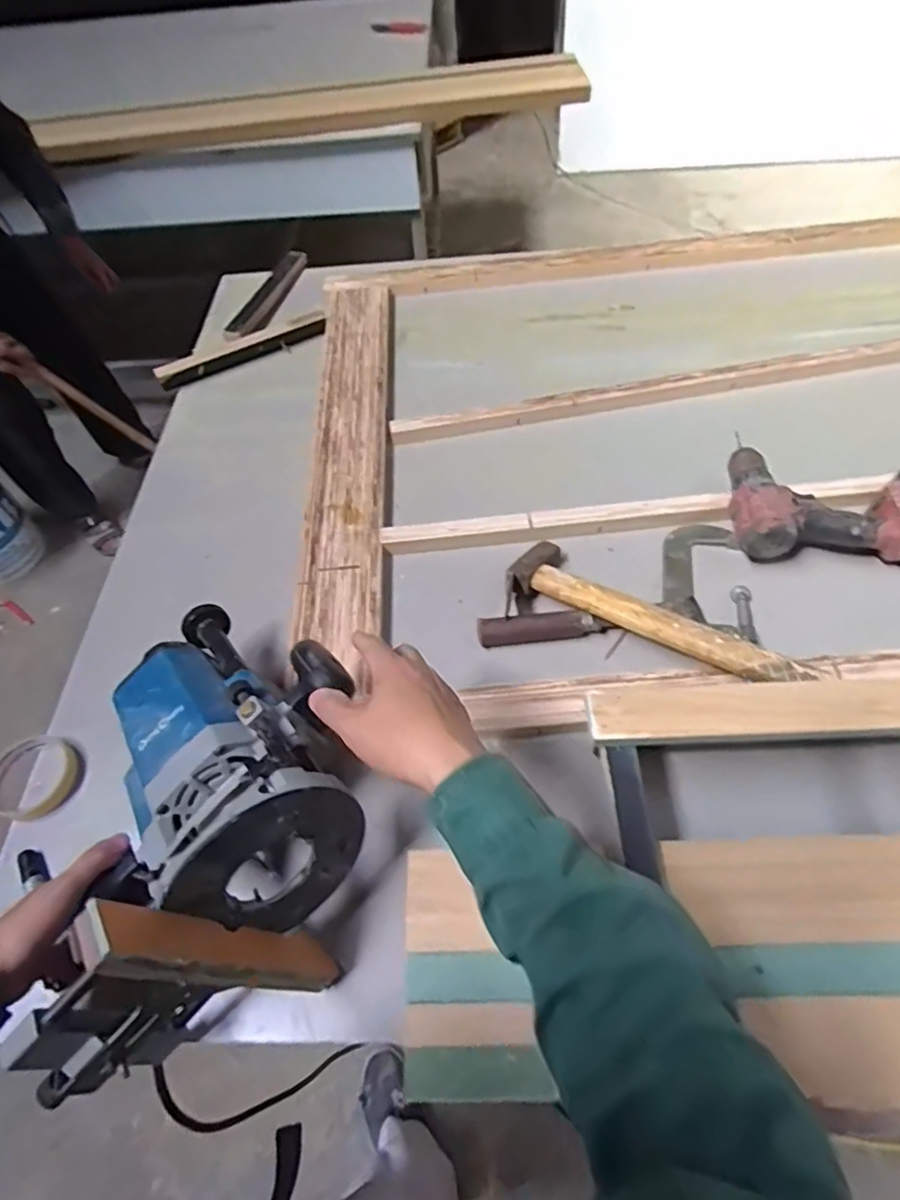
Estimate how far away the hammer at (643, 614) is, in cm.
66.9
